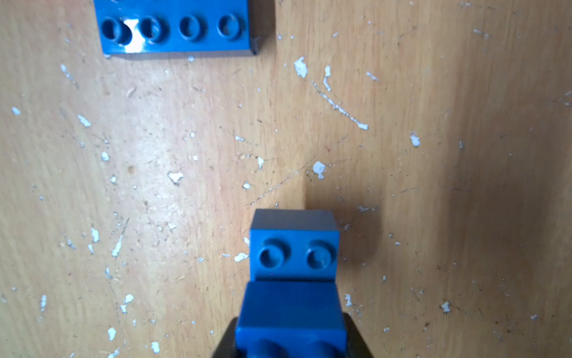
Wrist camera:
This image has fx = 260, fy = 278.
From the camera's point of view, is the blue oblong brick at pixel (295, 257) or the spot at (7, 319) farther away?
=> The spot at (7, 319)
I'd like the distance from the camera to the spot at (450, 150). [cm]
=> 14.1 centimeters
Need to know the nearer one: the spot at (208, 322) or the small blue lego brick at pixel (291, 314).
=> The small blue lego brick at pixel (291, 314)
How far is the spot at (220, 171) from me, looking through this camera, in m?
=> 0.144 meters
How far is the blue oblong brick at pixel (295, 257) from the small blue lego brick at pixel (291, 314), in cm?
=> 1.8 centimeters
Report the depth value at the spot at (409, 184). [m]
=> 0.146 meters
